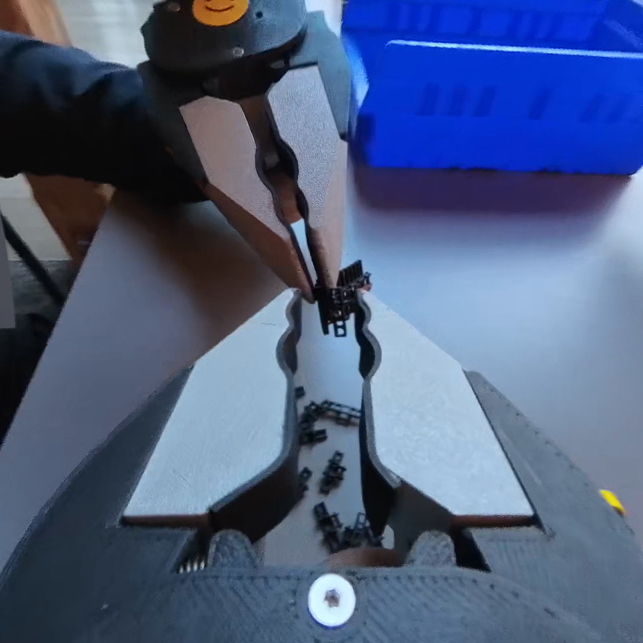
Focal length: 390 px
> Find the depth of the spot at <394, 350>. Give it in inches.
4.0 inches
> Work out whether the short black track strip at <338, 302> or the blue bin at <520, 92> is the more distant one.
The blue bin
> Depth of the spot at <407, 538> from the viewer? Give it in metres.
0.072 metres
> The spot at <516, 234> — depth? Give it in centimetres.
31.8 centimetres
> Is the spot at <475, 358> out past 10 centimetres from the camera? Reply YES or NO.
YES
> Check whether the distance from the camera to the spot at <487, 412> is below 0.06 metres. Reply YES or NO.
NO
